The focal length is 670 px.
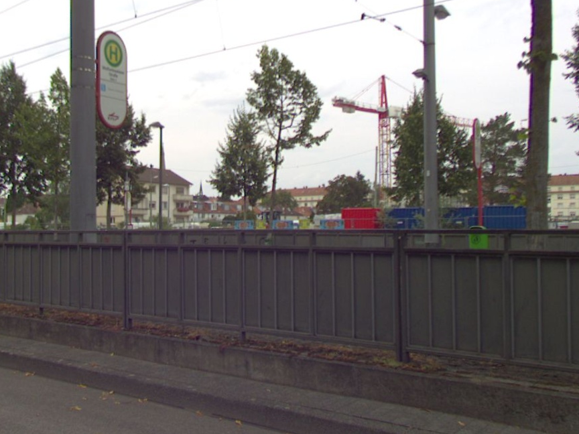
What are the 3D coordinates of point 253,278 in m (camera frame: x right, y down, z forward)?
(-0.31, 0.50, 5.65)

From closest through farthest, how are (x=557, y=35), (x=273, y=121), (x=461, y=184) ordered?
(x=557, y=35)
(x=273, y=121)
(x=461, y=184)

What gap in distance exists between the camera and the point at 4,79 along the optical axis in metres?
45.0

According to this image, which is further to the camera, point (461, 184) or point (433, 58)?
point (461, 184)

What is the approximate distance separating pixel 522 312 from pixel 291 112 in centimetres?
1598

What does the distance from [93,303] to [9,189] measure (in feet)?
141

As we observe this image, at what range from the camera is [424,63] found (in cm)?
1729

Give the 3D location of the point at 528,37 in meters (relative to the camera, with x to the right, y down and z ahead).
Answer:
(1.68, -1.25, 5.12)

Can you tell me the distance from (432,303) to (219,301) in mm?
1870

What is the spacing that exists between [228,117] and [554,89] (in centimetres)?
3059

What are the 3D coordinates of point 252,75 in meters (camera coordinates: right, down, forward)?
(-1.10, -3.99, 19.39)

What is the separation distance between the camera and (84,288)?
6.84 m

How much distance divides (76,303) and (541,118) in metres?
4.66

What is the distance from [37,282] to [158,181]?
15.7m

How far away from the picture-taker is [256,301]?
5617 millimetres

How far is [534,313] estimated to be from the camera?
15.0 ft

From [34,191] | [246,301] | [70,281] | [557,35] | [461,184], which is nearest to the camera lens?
[557,35]

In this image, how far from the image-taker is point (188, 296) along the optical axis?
19.9ft

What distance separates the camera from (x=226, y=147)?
3575cm

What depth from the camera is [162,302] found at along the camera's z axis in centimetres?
623

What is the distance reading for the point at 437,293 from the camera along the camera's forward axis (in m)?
4.88

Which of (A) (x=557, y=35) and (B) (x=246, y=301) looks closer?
(A) (x=557, y=35)
